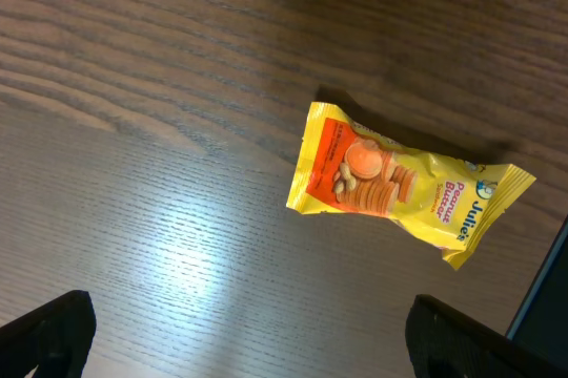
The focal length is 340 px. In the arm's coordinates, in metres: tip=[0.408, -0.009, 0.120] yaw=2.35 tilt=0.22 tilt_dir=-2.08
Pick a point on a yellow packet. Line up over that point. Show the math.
Yellow packet: pixel (363, 174)
Where the gripper would land: (258, 192)
Error right in the picture ≈ 0.058 m
Error up in the picture ≈ 0.020 m
Picture right, in the arm's axes = (cos(yaw), sin(yaw)) = (cos(2.35), sin(2.35)) = (-0.703, 0.711)
Picture up, in the arm's axes = (-sin(yaw), cos(yaw)) = (-0.711, -0.703)
Move = error right × picture right + error up × picture up = 0.058 × (-0.703, 0.711) + 0.020 × (-0.711, -0.703) = (-0.055, 0.027) m
Goal = tip + move = (0.408, -0.009) + (-0.055, 0.027) = (0.353, 0.018) m
Distance to move = √((-0.055)² + 0.027²) = 0.061 m
Lined up to begin with (within 0.02 m)? 0.061 ≥ 0.02, so no
